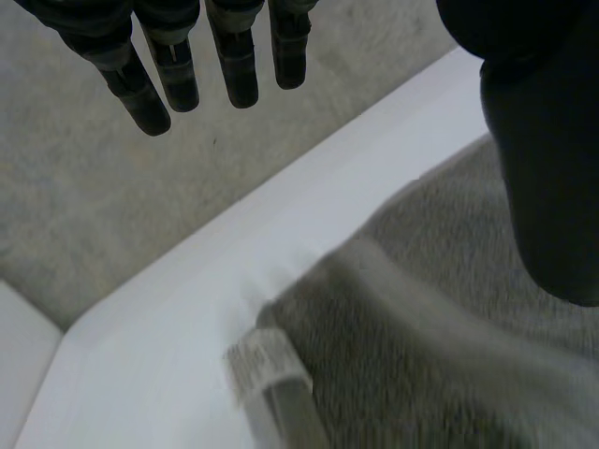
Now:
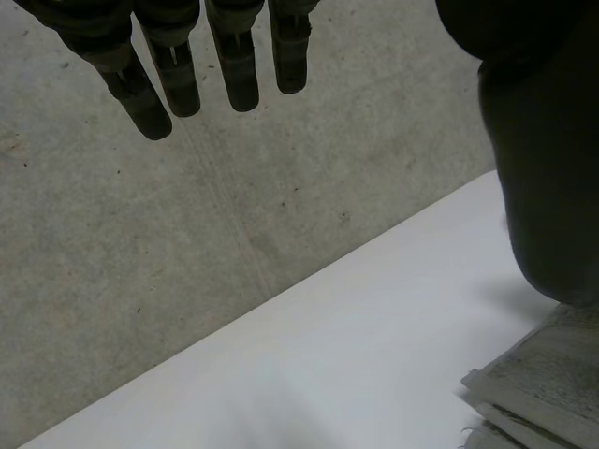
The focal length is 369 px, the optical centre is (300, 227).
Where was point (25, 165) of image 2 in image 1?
out of view
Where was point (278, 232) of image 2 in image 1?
[348, 45]
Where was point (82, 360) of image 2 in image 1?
[170, 196]
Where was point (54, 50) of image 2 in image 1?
out of view
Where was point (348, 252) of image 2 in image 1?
[425, 67]
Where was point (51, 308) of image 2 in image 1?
[129, 142]
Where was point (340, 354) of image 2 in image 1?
[461, 121]
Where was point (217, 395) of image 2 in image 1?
[324, 189]
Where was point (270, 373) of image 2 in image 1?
[378, 159]
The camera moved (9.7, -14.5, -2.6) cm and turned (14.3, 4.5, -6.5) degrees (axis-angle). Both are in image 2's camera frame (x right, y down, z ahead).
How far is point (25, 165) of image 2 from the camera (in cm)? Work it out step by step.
In image 1: out of view, so can't triangulate
Depth ≈ 52.9 cm
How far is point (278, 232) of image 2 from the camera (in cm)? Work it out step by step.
In image 1: (348, 45)
Lens distortion: small
With the camera's turn undone = (348, 45) rotated by (-14.3, -4.5, 6.5) degrees = (329, 154)
Parallax in y = 154 − 232 = -78 px
Pixels from centre = 154 − 227 = -73 px
Depth = (focal length × move down − pixels from centre × move ahead) / parallax = (369 × (-14.5) − (-73) × (-2.6)) / (-78) = (-5350.5 − 189.8) / (-78) = -5540.3 / (-78) = 71.0 cm
